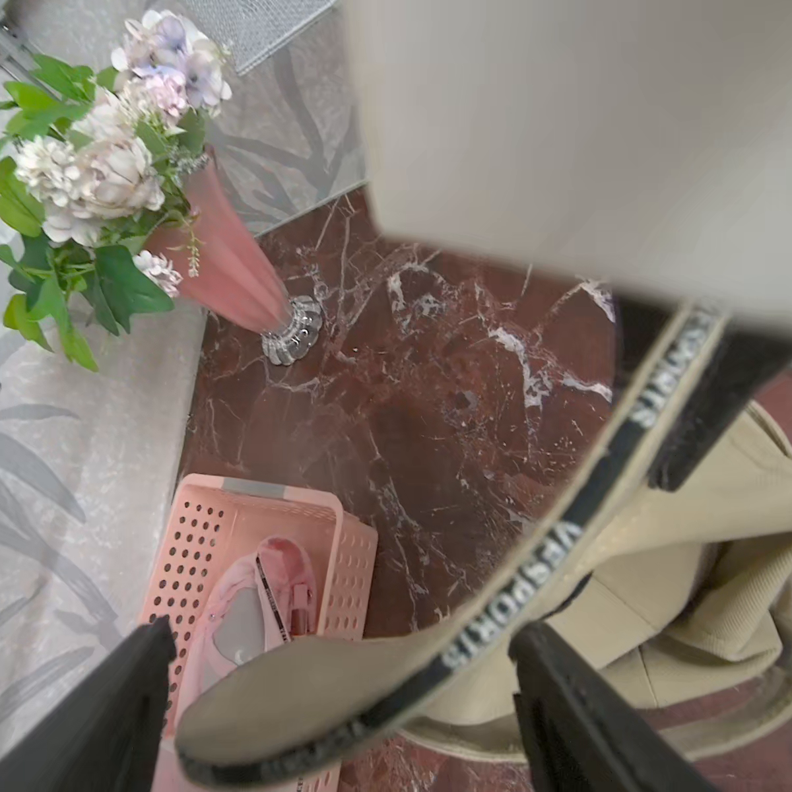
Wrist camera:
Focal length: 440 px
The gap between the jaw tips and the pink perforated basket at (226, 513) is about 43.6 centimetres.
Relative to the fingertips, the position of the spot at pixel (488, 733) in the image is lower.
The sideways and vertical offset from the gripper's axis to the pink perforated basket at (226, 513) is 12.9 centimetres left and 25.3 centimetres down.
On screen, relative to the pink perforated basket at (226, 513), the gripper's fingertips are lower.
